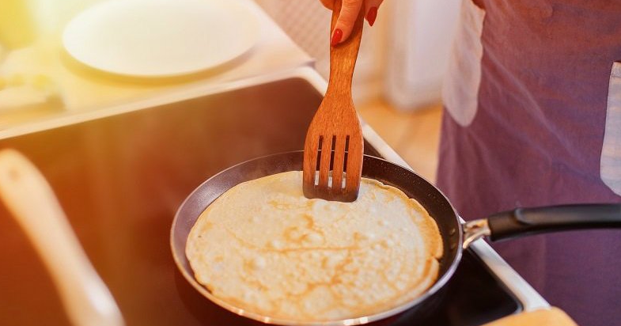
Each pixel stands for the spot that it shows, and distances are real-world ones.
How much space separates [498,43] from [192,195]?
0.62m

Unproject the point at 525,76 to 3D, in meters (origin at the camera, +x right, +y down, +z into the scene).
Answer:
(0.36, -0.14, 1.03)

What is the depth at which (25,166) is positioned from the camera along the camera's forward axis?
0.87 metres

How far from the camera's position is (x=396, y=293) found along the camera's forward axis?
637mm

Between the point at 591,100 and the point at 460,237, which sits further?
the point at 591,100

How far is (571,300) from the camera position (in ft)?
3.64

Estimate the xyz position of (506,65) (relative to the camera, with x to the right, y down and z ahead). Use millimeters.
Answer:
(339, -169, 1065)

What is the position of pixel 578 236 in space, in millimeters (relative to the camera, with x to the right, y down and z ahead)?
(450, 123, 1035)

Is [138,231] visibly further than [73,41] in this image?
No

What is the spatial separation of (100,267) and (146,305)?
0.09 metres

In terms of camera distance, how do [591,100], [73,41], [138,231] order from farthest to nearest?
[73,41] → [591,100] → [138,231]

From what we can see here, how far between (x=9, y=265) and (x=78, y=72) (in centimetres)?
45

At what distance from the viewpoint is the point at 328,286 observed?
64 cm

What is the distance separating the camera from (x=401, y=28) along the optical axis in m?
2.50

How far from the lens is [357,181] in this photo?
77 centimetres

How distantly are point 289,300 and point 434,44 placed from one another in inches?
83.1

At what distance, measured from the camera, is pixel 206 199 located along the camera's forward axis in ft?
2.53

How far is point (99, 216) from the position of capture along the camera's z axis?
2.54 ft

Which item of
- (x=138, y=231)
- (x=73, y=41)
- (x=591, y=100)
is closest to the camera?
(x=138, y=231)

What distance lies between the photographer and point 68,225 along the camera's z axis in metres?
0.76

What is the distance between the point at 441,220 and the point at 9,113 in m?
0.67

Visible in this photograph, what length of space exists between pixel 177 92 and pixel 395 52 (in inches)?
68.0

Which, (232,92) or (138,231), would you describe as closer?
(138,231)
